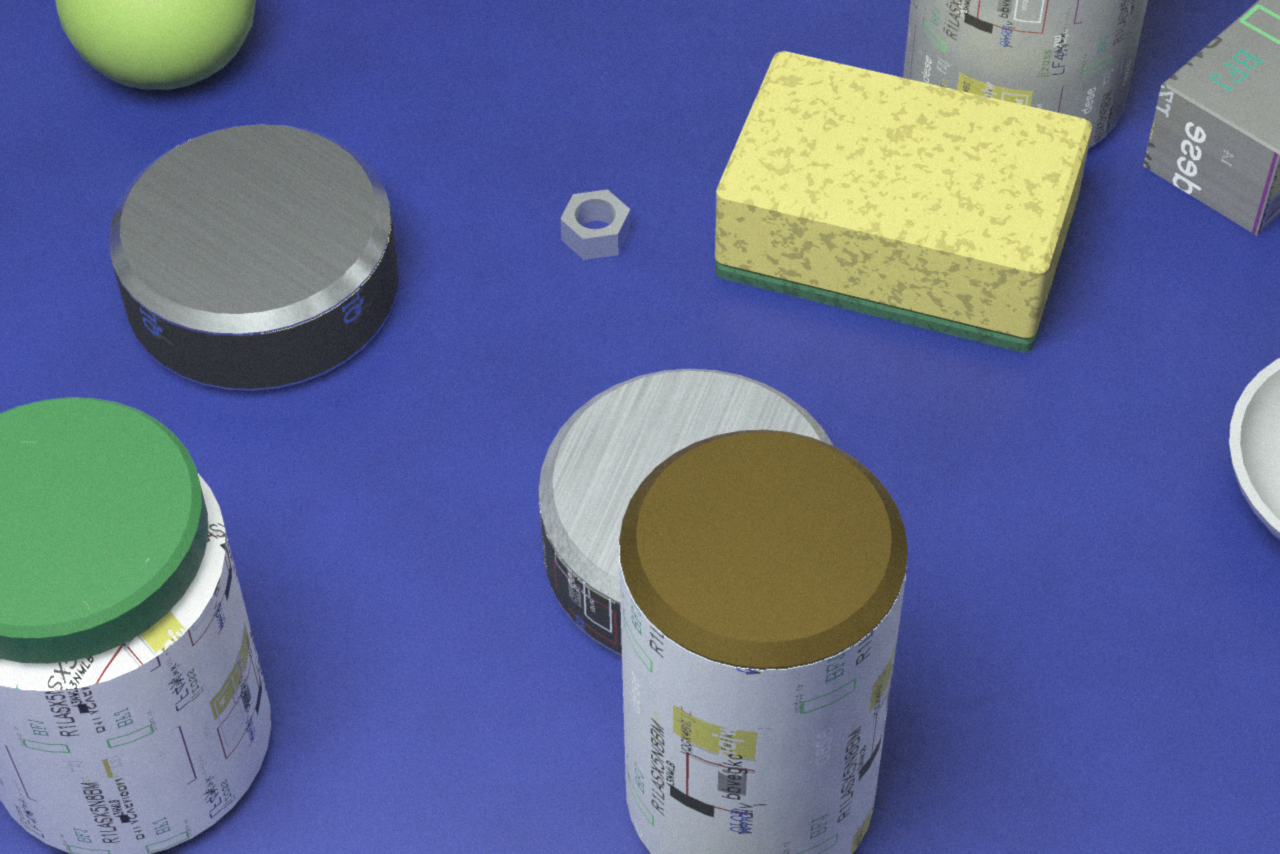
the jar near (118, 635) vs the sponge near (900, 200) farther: The sponge
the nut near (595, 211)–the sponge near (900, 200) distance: 10.3 cm
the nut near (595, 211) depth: 76.7 cm
